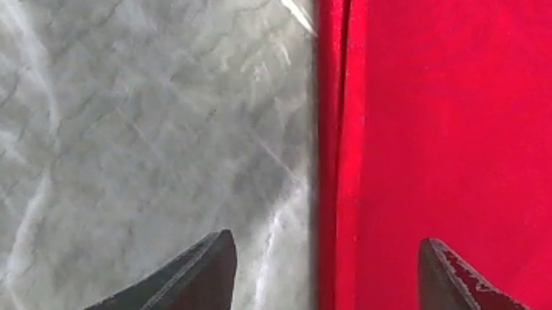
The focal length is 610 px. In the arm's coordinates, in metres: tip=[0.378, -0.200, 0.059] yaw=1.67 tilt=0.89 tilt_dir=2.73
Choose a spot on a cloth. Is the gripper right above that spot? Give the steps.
Cloth: pixel (524, 27)
Going straight down, the gripper lands at: (253, 218)
Error right in the picture ≈ 0.109 m
Error up in the picture ≈ 0.065 m
Picture right, in the arm's axes = (cos(yaw), sin(yaw)) = (cos(1.67), sin(1.67)) = (-0.099, 0.995)
Picture up, in the arm's axes = (-sin(yaw), cos(yaw)) = (-0.995, -0.099)
Move = error right × picture right + error up × picture up = 0.109 × (-0.099, 0.995) + 0.065 × (-0.995, -0.099) = (-0.075, 0.102) m
New position = tip + move = (0.378, -0.200) + (-0.075, 0.102) = (0.303, -0.098) m
Distance to move = √((-0.075)² + 0.102²) = 0.127 m
Lined up (within 0.02 m)? 0.127 ≥ 0.02, so no
